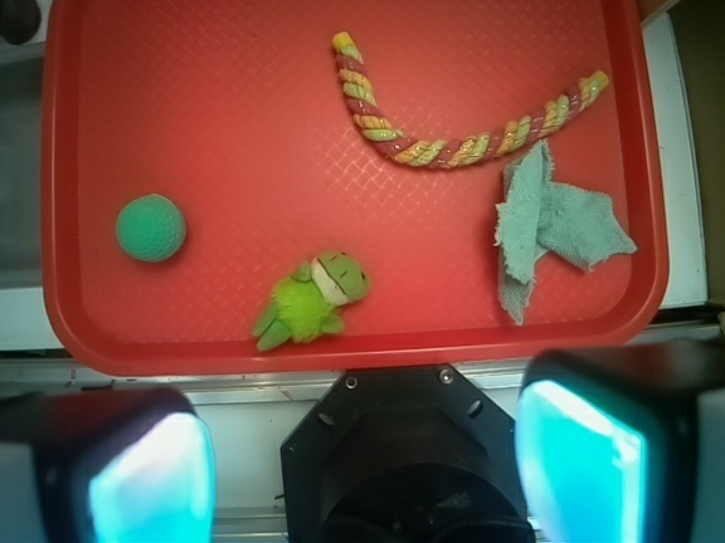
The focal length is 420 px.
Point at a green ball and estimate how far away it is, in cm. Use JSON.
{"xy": [152, 226], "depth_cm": 23.9}
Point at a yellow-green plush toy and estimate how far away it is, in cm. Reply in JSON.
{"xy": [310, 299], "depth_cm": 23.9}
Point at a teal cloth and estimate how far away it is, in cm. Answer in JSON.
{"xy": [545, 229], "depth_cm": 26.2}
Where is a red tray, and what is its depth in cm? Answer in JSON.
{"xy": [213, 91], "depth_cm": 27.3}
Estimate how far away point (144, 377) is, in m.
0.258
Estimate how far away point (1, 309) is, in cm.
27.4
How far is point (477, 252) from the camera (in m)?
0.269
